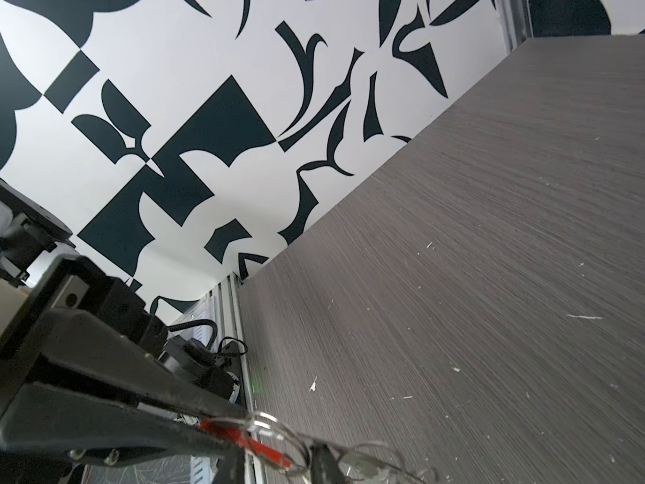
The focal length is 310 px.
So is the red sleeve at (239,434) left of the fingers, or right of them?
From what I can see, left.

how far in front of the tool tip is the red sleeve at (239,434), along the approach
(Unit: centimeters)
Something like 2.3cm.

